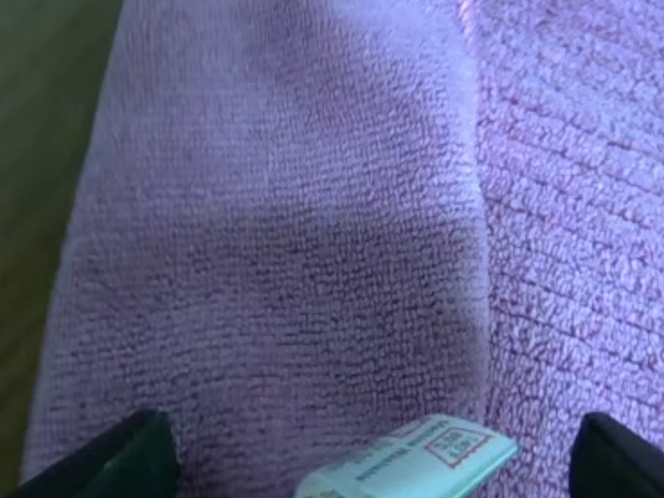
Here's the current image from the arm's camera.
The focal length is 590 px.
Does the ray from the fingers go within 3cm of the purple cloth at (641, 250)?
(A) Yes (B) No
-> B
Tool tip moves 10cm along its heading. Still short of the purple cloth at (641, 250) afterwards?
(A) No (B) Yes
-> A
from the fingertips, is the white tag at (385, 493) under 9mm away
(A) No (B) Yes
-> A
